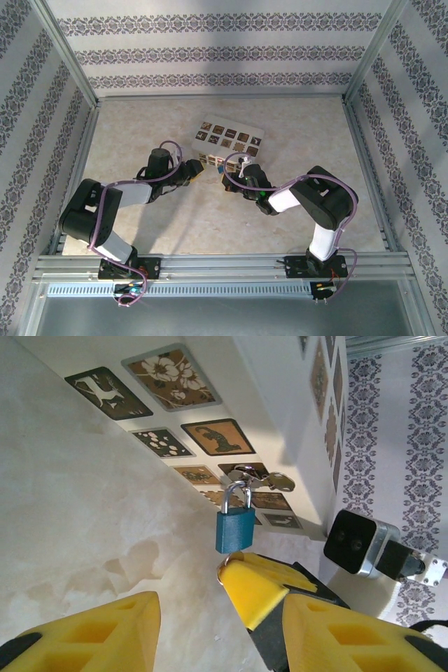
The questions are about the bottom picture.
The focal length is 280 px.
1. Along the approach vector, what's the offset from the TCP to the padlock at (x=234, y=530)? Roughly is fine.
around 0.07 m
